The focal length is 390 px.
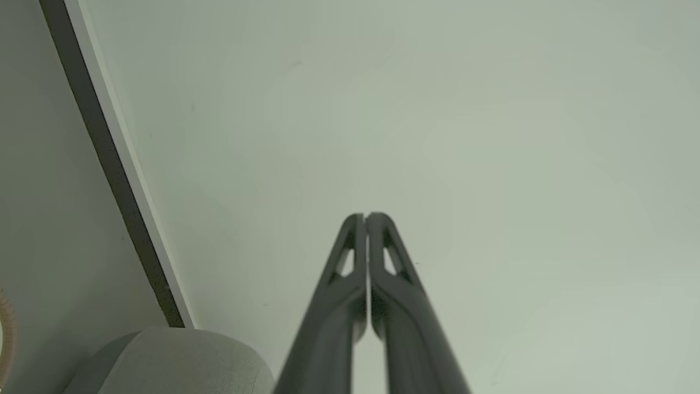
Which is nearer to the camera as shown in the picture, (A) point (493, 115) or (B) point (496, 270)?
(A) point (493, 115)

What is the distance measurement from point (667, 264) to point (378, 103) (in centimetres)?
70.1

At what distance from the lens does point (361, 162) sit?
68.9cm

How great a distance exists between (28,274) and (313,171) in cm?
46.5

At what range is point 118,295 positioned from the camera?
78.5 centimetres

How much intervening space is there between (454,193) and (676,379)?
2.906 ft

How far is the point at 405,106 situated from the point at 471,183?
0.642 feet

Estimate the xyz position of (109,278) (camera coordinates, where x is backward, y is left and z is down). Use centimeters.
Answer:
(-75.6, 47.0, 16.0)

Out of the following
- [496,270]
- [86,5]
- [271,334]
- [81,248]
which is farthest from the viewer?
[271,334]

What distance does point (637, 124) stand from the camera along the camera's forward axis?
621 mm

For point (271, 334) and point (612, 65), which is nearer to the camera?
point (612, 65)

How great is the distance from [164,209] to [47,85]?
287 mm

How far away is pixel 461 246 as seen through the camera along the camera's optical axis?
782 millimetres

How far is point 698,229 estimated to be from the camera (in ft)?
2.37

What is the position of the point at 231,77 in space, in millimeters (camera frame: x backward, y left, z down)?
(-618, 190, -192)

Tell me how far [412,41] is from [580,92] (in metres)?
0.28

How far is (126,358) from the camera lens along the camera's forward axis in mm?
630

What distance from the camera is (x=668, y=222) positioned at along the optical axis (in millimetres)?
720

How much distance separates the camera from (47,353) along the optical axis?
61.0 centimetres

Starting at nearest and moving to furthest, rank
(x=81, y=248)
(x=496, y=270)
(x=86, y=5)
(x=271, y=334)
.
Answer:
(x=86, y=5) < (x=81, y=248) < (x=496, y=270) < (x=271, y=334)

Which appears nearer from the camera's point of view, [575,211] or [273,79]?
[273,79]

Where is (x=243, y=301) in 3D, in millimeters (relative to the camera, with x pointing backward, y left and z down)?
(-909, 250, 245)

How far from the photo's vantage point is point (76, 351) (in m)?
0.67
